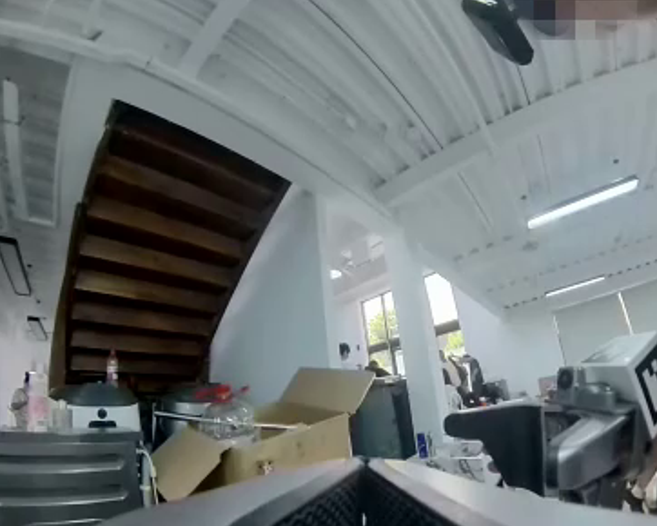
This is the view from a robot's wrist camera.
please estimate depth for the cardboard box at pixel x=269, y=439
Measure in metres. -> 0.82 m
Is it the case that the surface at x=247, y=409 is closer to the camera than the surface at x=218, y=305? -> Yes
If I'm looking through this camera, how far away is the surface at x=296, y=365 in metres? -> 1.70 m
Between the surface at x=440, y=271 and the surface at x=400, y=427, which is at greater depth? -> The surface at x=440, y=271
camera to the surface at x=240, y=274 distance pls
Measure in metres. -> 2.31 m
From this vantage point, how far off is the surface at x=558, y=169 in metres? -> 2.17 m
